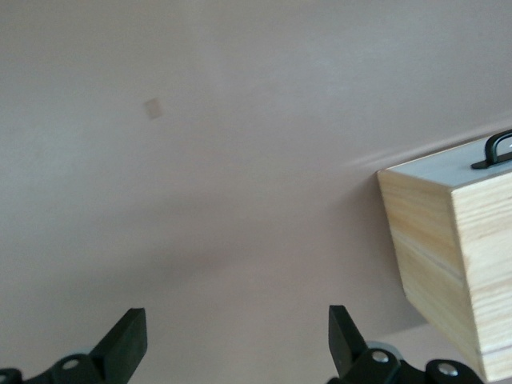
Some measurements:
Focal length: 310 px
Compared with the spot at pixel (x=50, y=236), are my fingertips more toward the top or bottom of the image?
bottom

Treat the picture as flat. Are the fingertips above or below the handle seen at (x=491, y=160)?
below

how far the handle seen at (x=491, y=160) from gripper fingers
approx. 37.9cm

